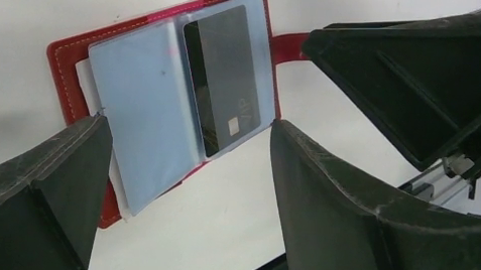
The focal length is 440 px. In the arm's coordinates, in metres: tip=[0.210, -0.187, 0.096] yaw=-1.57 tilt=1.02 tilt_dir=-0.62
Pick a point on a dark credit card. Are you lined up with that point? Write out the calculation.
Dark credit card: pixel (219, 32)
Going straight down, the gripper lands at: (70, 95)
Error right in the picture ≈ 0.096 m
Error up in the picture ≈ 0.030 m
Picture right, in the arm's axes = (cos(yaw), sin(yaw)) = (cos(-1.57), sin(-1.57)) = (0.001, -1.000)
Picture up, in the arm's axes = (-sin(yaw), cos(yaw)) = (1.000, 0.001)
Move = error right · picture right + error up · picture up = 0.096 · (0.001, -1.000) + 0.030 · (1.000, 0.001) = (0.030, -0.096) m
Goal = tip + move = (0.210, -0.187) + (0.030, -0.096) = (0.240, -0.283) m
Length of the move = √(0.030² + (-0.096)²) = 0.101 m
Lined up (within 0.02 m)? 0.101 ≥ 0.02, so no
